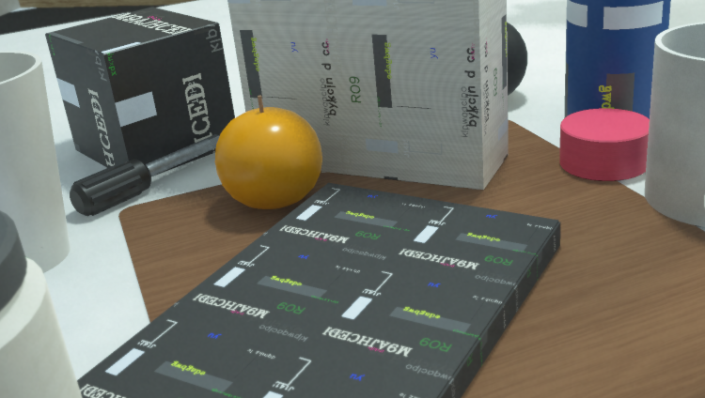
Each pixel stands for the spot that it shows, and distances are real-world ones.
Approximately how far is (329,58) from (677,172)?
0.707ft

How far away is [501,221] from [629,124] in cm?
13.2

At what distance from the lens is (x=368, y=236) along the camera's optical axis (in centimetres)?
43.5

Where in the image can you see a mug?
(699, 109)

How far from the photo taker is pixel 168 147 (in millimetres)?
577

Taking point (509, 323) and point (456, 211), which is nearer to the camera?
point (509, 323)

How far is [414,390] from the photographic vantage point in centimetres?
31.9

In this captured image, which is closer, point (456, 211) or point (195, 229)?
point (456, 211)

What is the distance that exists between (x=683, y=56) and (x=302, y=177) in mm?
219

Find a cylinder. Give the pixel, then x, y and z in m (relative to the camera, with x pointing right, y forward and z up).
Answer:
[604, 145], at (0.152, 0.489, 0.032)

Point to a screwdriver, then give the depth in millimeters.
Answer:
(128,178), 533 millimeters

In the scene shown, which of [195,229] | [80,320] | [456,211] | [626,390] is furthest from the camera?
[195,229]

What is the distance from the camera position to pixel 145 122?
56.0 centimetres

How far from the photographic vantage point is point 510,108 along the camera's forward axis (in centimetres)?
62.9

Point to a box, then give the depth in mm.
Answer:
(142,84), 551 mm

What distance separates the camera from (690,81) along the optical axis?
0.413 m

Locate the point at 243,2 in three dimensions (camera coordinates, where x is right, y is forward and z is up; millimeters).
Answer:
(-69, 520, 124)

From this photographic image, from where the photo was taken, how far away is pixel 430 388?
1.049ft

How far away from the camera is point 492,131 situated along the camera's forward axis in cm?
50.6

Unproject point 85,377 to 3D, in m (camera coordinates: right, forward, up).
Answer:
(-0.113, 0.348, -0.076)

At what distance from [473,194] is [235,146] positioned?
5.77 inches
